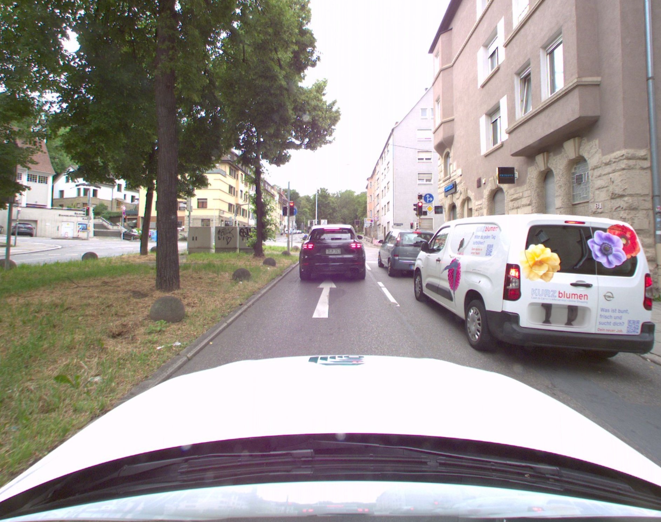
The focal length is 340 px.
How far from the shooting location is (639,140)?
7571mm

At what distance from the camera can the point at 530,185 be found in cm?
1163

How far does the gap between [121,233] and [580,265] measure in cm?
4423

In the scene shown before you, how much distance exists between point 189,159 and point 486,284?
8287 millimetres

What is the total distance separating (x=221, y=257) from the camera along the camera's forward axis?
14.4m

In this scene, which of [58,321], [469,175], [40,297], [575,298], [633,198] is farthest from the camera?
[469,175]

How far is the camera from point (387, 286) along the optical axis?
9.32 metres

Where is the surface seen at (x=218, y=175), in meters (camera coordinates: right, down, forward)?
(-17.09, -12.94, 50.85)

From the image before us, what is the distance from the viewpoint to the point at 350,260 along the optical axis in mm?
9649

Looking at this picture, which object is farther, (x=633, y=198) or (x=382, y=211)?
(x=382, y=211)

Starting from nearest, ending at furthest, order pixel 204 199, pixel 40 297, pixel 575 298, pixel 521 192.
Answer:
1. pixel 575 298
2. pixel 40 297
3. pixel 521 192
4. pixel 204 199

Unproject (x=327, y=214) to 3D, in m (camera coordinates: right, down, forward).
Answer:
(-0.61, -9.26, 66.48)

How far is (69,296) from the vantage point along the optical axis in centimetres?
613

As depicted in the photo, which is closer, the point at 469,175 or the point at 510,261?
the point at 510,261

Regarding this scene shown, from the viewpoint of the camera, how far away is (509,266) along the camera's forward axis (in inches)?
151

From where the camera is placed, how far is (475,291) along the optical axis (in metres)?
4.53

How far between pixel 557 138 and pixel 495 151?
171 inches

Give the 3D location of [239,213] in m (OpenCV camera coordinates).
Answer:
(-16.60, -8.64, 61.78)

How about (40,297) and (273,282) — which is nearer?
(40,297)

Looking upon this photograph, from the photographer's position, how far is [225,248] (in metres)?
17.3

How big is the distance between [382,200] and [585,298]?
4986 cm

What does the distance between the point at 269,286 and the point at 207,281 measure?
152 cm

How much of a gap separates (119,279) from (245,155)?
252 inches
